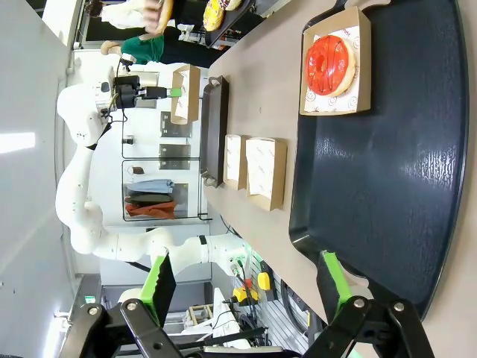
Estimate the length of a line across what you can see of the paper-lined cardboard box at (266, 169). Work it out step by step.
Physical size ~ 15.0 cm
Endpoints: (266, 138), (266, 209)
Size in pixels = 209 - 138 = 71 px
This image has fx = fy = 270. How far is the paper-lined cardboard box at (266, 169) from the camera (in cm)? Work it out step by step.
Depth = focal length * physical size / size in pixels = 270 * 15.0 / 71 = 57.0 cm
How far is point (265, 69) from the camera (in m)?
0.595
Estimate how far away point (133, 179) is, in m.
4.204
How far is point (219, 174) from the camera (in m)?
0.912
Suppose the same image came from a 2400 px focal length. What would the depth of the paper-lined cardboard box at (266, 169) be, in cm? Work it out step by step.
Depth = focal length * physical size / size in pixels = 2400 * 15.0 / 71 = 507.0 cm
